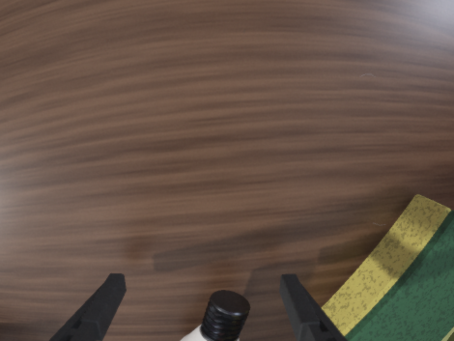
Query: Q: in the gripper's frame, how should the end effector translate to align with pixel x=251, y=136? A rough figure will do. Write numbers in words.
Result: right two centimetres and up six centimetres
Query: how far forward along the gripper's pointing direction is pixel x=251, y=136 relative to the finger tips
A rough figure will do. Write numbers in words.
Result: one centimetre
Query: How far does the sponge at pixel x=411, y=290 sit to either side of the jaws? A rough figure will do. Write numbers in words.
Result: right eight centimetres
